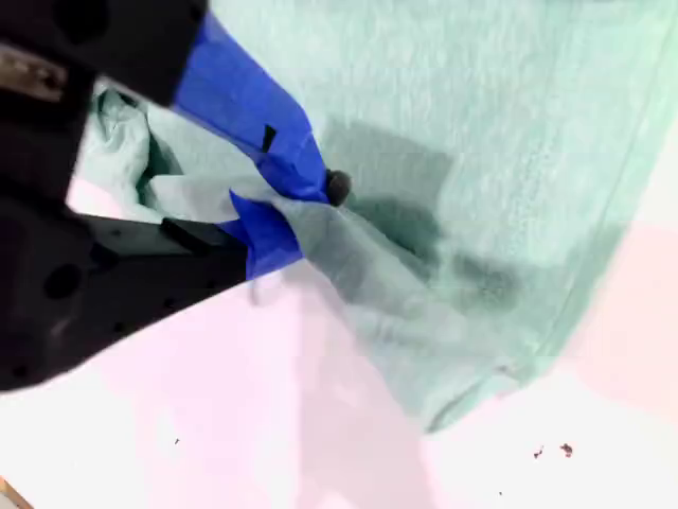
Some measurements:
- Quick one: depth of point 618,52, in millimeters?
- About 96 mm.
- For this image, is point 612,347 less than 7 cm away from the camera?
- No.
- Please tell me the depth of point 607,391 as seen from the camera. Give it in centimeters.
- About 11.0 cm.
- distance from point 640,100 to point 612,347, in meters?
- About 0.060 m.
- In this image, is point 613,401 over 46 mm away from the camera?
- Yes.
